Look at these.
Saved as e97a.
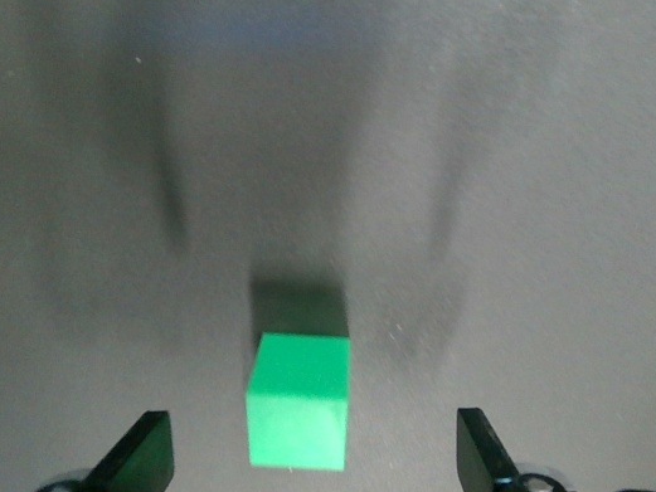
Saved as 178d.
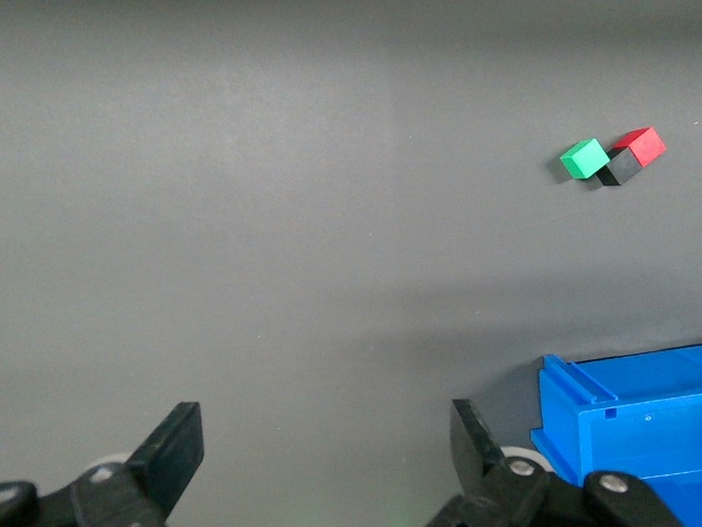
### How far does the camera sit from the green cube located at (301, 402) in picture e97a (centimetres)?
16.3 cm

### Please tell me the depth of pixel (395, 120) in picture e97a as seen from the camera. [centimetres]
15.3 cm

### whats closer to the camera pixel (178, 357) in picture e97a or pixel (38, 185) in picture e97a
Pixel (38, 185) in picture e97a

